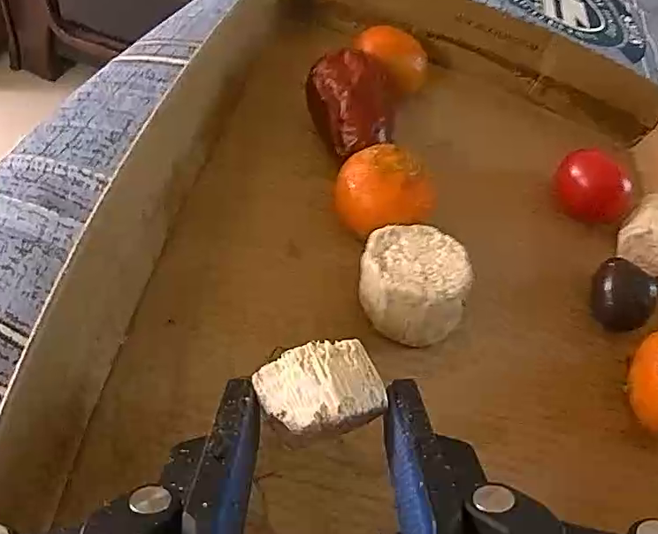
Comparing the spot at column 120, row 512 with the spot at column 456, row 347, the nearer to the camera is the spot at column 120, row 512.
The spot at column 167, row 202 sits 0.16 metres from the camera.
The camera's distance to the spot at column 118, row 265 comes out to 0.13 metres.
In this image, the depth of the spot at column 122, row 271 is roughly 0.14 metres.
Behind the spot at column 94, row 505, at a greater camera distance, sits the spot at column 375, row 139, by 0.06 metres.
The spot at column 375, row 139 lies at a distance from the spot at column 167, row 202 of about 0.07 metres.
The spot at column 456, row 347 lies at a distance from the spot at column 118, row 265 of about 0.10 metres.
